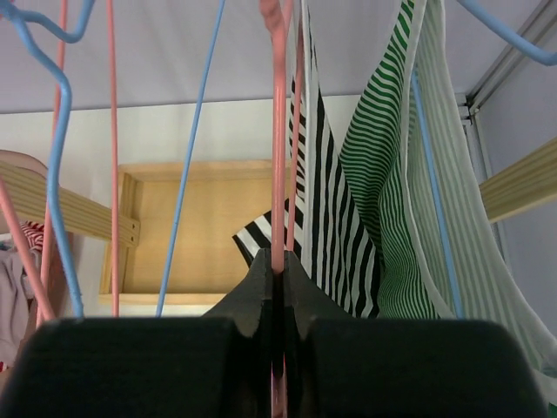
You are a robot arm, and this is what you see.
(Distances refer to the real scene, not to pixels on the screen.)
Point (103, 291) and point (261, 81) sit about 44.9 cm from each other.
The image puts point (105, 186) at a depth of 63.9 cm.
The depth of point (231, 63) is 57.8 cm.
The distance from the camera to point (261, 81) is 62.7 cm.
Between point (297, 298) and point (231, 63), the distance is 56.9 cm.
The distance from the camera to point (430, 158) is 23.7 cm.
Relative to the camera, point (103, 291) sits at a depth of 52.8 cm.
